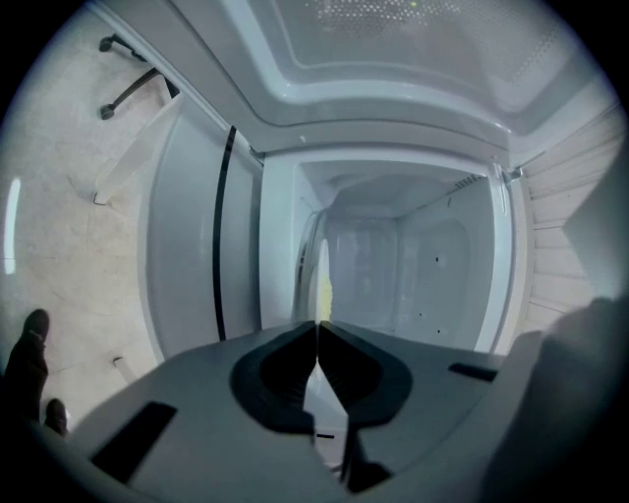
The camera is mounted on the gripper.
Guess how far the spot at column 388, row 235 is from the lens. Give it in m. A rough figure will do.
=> 0.31 metres.
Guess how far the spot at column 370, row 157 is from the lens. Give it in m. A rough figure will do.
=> 0.11 metres.
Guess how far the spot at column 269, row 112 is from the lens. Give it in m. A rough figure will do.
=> 0.07 metres.
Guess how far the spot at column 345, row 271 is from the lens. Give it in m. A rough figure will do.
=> 0.32 metres.
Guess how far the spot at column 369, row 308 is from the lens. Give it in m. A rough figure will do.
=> 0.32 metres.
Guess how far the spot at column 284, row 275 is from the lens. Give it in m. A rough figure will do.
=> 0.12 metres.
